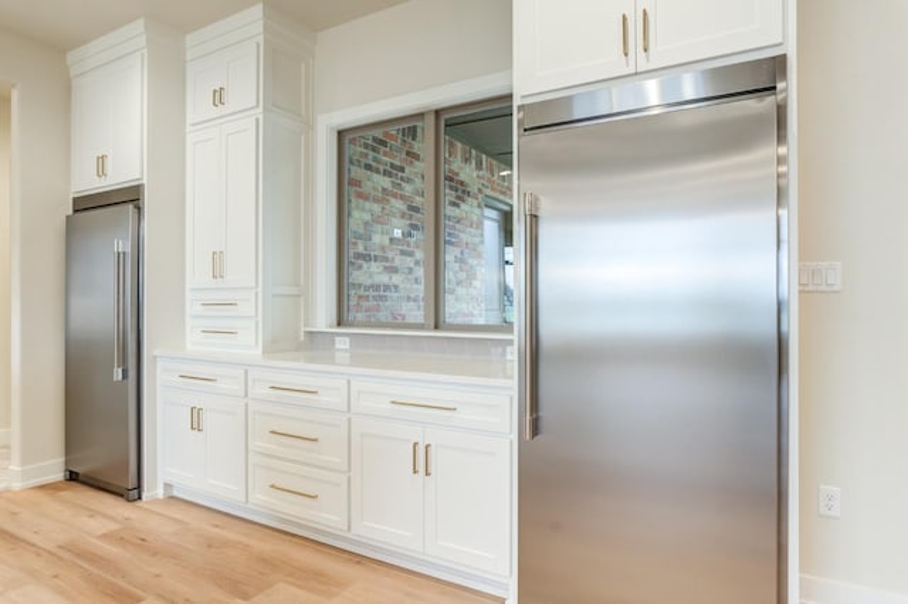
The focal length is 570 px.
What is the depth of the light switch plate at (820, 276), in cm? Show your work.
Edges: (798, 276), (842, 276)
True size ~ 16.0 cm
Size in pixels = 842 - 798 = 44 px
Depth = focal length * true size / size in pixels = 570 * 16.0 / 44 = 207.3 cm
